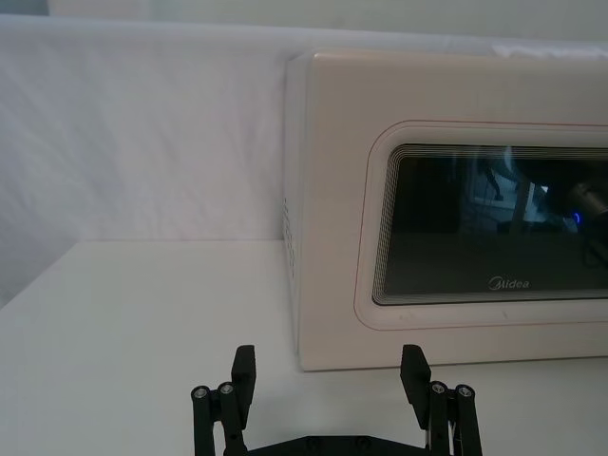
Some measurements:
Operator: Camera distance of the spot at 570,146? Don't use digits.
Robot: Ten inches.
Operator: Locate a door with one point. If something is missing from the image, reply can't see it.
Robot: 332,238
